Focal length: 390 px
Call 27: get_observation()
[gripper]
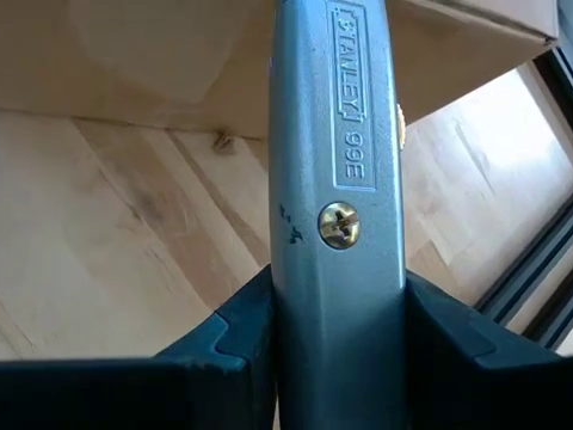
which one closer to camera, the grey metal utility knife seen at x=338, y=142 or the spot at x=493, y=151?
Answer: the grey metal utility knife seen at x=338, y=142
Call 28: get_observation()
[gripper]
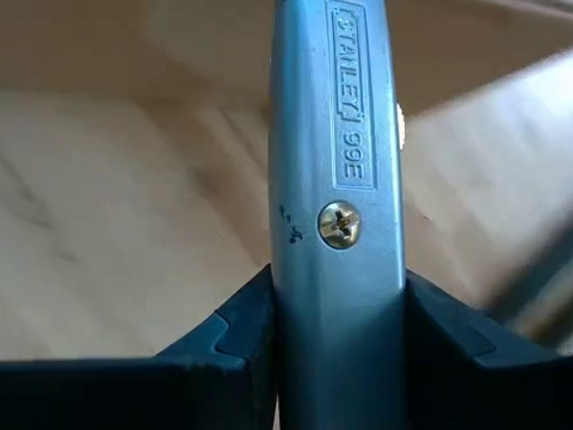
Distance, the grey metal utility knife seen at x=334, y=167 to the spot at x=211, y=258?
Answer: 200 mm
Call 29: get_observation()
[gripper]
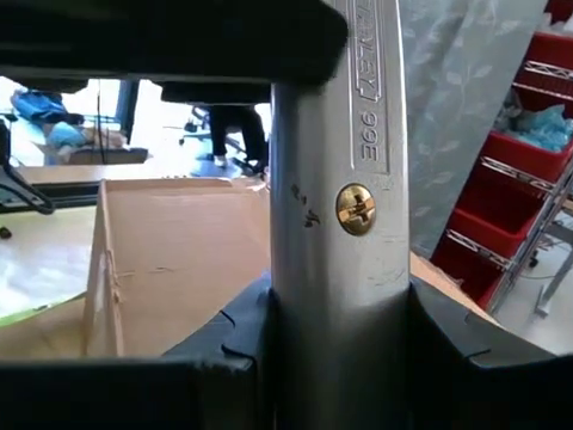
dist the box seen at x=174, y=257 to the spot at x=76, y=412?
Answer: 243 mm
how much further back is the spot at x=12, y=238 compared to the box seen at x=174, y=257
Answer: 231 mm
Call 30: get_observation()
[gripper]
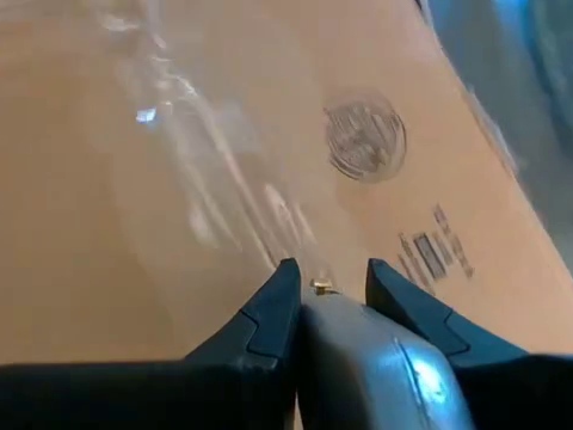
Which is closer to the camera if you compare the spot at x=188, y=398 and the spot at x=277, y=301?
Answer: the spot at x=188, y=398
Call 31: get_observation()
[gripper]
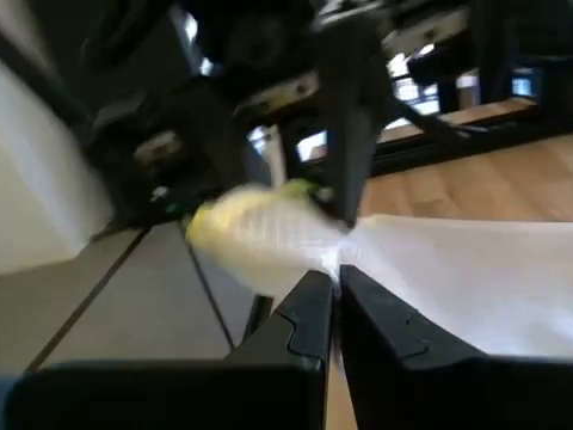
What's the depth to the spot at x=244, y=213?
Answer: 148 mm
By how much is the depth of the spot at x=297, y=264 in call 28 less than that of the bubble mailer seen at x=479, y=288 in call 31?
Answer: 214 mm
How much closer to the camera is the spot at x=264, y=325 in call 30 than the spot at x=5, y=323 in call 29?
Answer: 295 mm
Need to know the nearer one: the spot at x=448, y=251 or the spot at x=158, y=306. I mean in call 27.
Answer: the spot at x=158, y=306
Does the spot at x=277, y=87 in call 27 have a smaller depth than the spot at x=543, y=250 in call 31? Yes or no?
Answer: yes
